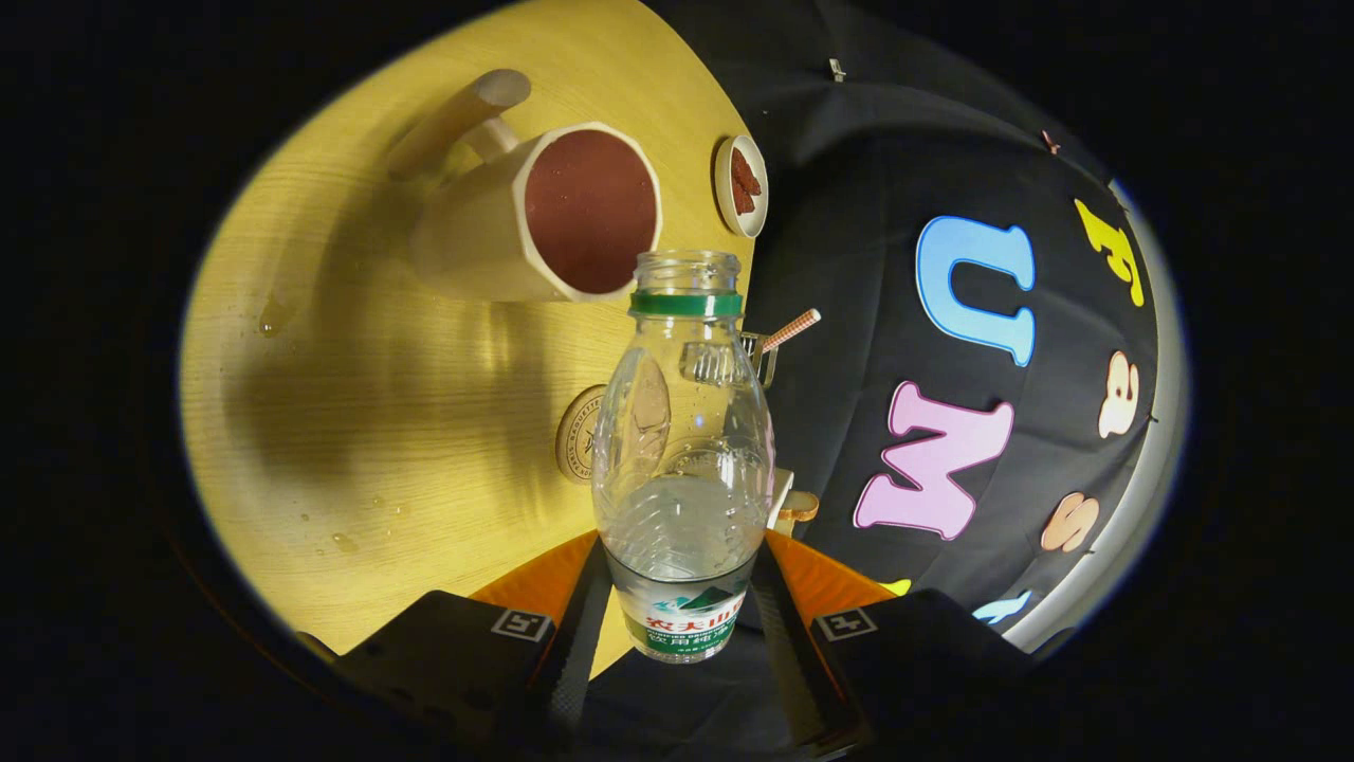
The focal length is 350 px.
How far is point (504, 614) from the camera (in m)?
0.062
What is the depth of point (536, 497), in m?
0.237
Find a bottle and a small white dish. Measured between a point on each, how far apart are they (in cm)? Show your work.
Bottle: at (683, 440), depth ≈ 9.3 cm
Small white dish: at (735, 141), depth ≈ 42.7 cm
Difference across the image ≈ 51.1 cm
Depth difference = 42.7 - 9.3 = 33.4 cm
Distance = √(difference across the image² + depth difference²) = √(51.1² + 33.4²) = 61.0 cm
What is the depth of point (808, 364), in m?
0.646
